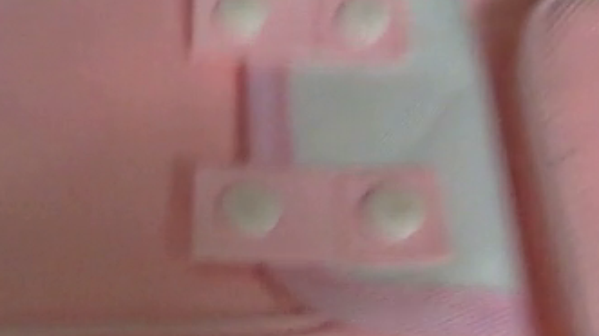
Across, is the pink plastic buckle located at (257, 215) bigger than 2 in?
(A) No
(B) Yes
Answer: (A) No
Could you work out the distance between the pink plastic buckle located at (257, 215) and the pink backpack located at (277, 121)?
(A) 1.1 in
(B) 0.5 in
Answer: (A) 1.1 in
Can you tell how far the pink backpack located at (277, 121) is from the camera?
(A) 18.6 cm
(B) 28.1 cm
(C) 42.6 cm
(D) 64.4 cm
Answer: (A) 18.6 cm
